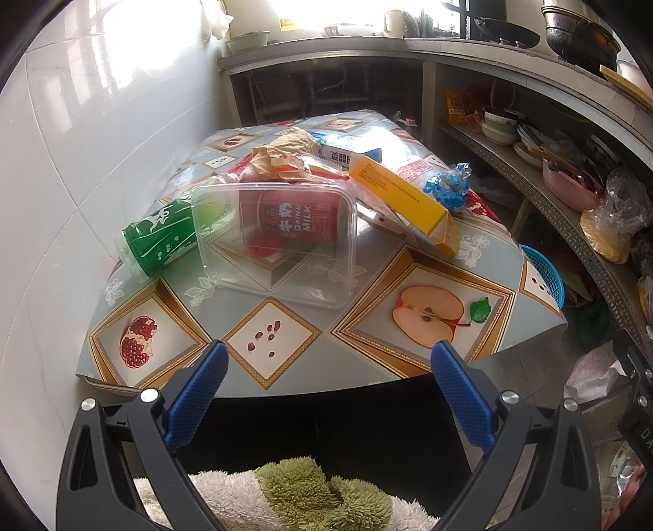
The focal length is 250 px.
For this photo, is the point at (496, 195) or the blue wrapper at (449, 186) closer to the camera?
blue wrapper at (449, 186)

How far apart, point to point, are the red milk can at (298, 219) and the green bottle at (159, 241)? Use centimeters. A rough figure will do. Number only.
17

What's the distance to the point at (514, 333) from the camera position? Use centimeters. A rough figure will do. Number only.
18

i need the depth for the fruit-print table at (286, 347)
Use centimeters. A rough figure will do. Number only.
20

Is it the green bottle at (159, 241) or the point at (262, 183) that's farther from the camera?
green bottle at (159, 241)

